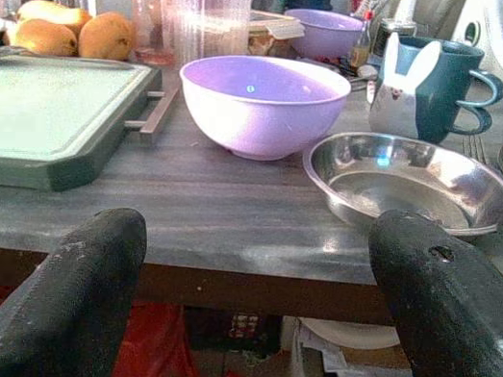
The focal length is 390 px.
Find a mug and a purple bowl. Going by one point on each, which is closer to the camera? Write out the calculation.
Mug: pixel (426, 74), depth ≈ 31.9 cm
Purple bowl: pixel (332, 33), depth ≈ 61.2 cm
Depths: 31.9 < 61.2
Closer to the camera: mug
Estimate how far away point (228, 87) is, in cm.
37.4
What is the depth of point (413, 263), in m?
0.076
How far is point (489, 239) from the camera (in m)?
0.255
